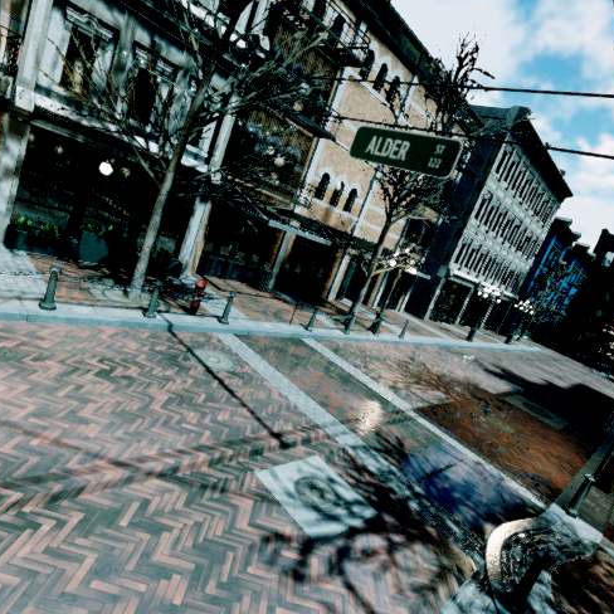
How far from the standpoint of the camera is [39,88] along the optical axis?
33.3 ft

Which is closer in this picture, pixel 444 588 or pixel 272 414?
pixel 444 588

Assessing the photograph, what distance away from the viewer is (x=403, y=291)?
24.8 m

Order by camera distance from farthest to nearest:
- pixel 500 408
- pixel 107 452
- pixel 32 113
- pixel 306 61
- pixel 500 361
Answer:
pixel 500 361
pixel 306 61
pixel 500 408
pixel 32 113
pixel 107 452

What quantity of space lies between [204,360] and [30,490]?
14.6ft

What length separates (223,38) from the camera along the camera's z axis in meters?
8.67

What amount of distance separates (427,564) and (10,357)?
6.65 m

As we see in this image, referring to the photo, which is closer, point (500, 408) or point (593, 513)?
point (593, 513)

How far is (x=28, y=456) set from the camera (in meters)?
4.65

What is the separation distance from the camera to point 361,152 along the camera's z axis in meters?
5.72

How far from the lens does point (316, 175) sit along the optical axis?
16682mm

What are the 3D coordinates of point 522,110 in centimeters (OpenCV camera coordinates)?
(1257, -1142, 2279)

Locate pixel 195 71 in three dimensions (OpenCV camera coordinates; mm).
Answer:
(-2463, -5289, 9261)

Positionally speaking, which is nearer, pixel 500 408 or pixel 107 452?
pixel 107 452

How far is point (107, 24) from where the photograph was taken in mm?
10456

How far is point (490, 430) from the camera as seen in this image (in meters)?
10.7

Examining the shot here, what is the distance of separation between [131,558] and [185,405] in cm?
294

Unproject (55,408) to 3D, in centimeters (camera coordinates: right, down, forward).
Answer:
(-334, 136, 558)

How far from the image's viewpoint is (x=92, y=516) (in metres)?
4.18

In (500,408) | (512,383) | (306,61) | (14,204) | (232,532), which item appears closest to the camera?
(232,532)

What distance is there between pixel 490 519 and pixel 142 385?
20.5 ft

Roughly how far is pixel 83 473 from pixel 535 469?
9433 mm

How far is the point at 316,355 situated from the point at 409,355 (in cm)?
568
